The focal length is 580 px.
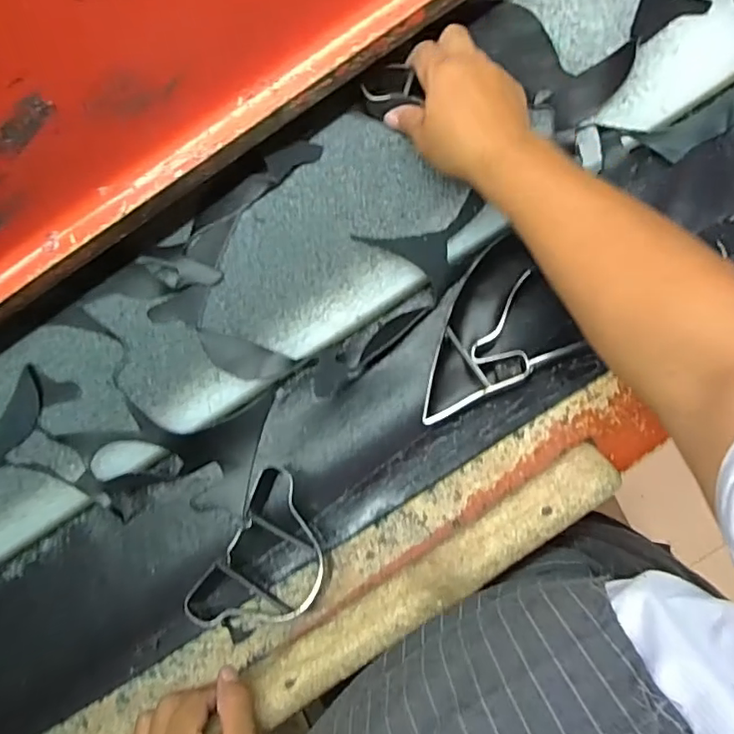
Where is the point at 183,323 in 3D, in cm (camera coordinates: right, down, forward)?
(-15.4, -3.6, 48.4)

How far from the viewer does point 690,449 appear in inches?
12.85

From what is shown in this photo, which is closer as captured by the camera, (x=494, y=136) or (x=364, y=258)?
(x=494, y=136)

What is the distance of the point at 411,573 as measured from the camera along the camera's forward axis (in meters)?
0.439

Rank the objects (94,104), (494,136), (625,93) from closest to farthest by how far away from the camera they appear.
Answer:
(94,104) → (494,136) → (625,93)

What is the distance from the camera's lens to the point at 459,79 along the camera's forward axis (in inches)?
16.17

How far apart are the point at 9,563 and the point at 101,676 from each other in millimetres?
128

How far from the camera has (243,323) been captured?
1.579ft

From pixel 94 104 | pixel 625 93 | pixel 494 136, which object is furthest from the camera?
pixel 625 93

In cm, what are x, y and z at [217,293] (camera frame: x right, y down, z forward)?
(-12.5, -6.2, 48.4)

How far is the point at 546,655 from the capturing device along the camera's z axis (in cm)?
24.3

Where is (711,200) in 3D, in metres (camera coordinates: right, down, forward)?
(0.289, -0.140, 0.483)

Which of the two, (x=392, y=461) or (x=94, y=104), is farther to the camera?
(x=392, y=461)

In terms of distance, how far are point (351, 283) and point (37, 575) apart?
36.8cm

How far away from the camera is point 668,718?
0.640ft

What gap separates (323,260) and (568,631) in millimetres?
333

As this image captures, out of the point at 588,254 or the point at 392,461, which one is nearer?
the point at 588,254

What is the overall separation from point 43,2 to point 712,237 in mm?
491

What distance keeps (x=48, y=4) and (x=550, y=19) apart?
39.0 centimetres

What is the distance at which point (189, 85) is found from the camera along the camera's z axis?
1.269 feet

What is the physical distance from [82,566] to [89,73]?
0.383 m

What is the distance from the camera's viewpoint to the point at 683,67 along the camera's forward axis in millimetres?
474

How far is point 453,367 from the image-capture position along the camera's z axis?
489mm
